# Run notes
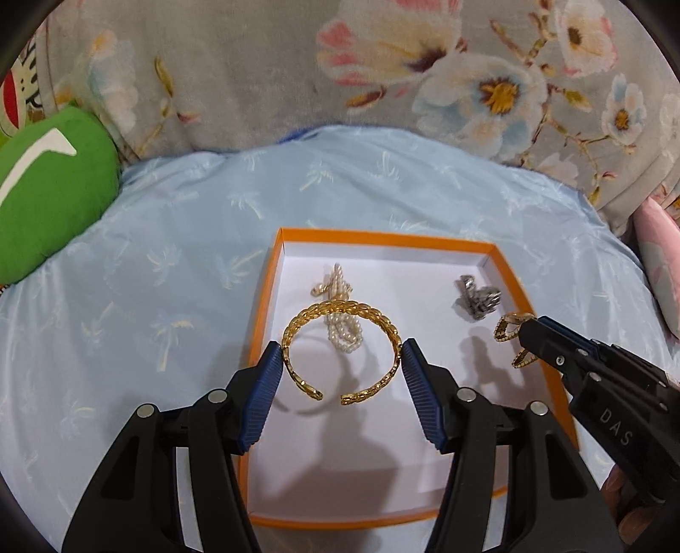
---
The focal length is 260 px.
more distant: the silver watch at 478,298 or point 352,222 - point 352,222
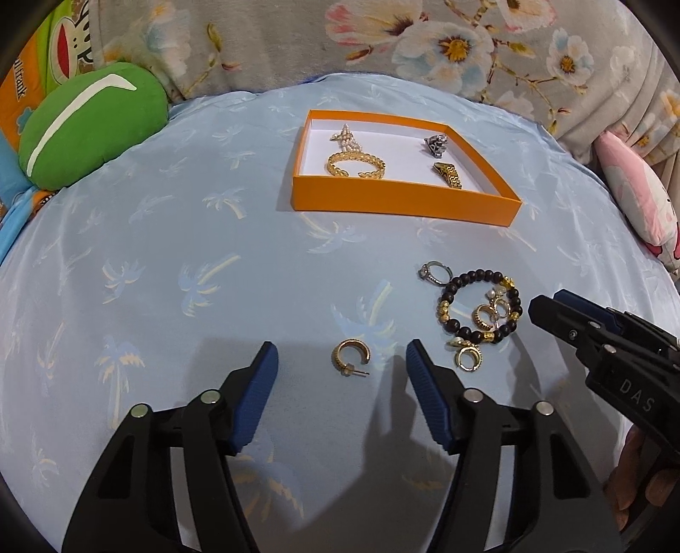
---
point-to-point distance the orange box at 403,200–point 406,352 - 12.4 cm
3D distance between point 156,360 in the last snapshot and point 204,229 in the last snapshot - 10.9 cm
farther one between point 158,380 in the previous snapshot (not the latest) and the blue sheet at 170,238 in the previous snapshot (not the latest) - the blue sheet at 170,238 in the previous snapshot (not the latest)
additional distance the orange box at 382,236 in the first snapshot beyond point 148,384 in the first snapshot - 8.4 cm
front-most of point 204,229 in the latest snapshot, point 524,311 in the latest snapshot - point 524,311 in the latest snapshot
